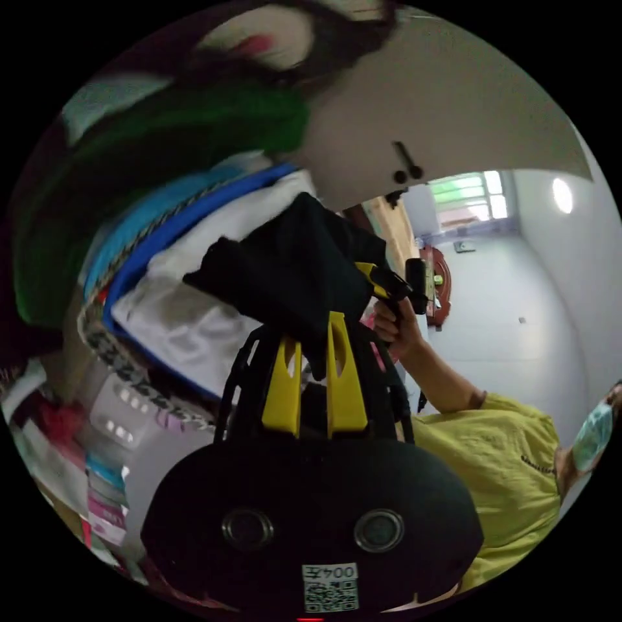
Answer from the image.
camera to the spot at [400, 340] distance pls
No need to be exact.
0.30 meters
